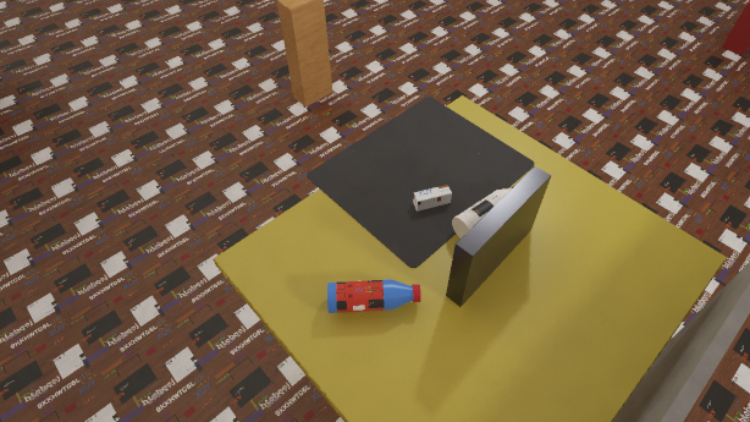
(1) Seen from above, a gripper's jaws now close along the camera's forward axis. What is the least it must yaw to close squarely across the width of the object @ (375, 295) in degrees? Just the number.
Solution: 2
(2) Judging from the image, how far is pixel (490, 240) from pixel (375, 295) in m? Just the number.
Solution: 0.215
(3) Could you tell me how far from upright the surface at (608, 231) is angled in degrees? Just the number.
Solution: 90
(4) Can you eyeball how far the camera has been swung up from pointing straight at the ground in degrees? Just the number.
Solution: 38
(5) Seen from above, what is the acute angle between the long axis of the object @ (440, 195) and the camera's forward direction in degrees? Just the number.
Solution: 75
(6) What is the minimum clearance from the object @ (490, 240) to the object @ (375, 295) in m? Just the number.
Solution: 0.048
